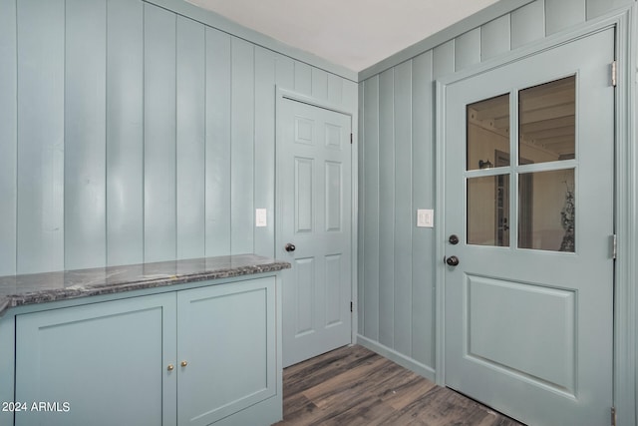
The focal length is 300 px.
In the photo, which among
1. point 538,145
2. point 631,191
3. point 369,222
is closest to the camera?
point 631,191

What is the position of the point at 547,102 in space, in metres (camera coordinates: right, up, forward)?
(1.25, 0.60, 1.64)

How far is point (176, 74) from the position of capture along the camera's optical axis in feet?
6.01

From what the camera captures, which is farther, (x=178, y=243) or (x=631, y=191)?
(x=178, y=243)

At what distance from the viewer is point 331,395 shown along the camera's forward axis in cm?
198

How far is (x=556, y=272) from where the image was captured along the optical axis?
159 centimetres

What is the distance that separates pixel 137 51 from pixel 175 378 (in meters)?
1.75

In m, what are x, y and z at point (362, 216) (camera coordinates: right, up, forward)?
(0.39, -0.04, 2.72)

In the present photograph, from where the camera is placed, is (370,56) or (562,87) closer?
(562,87)

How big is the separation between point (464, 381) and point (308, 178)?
5.92ft

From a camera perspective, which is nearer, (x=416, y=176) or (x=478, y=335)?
(x=478, y=335)

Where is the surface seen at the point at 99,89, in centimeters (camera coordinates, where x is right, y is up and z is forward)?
(-116, 65, 159)

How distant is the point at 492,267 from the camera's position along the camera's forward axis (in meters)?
1.84

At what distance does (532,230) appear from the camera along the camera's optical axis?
1.70 m

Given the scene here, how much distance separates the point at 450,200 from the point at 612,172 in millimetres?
803

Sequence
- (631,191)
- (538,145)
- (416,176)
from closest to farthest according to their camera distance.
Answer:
(631,191)
(538,145)
(416,176)

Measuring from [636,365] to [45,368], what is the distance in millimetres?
2494

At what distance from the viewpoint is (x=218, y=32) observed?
6.48 feet

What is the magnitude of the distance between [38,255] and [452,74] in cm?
258

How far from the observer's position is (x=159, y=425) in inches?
53.4

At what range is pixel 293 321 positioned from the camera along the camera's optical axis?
7.76ft

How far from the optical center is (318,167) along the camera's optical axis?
8.21 feet

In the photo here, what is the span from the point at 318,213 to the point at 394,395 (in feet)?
4.60
